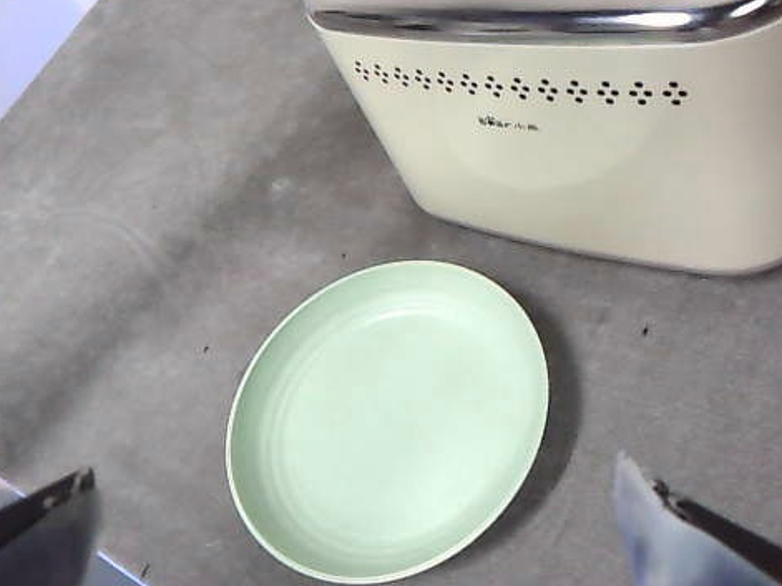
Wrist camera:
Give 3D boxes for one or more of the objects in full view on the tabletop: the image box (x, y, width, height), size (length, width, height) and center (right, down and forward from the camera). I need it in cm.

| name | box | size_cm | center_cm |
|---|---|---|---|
| light green plate | [227, 262, 321, 322] | [19.3, 18.8, 2.4] | [-0.5, 7.2, 43.5] |

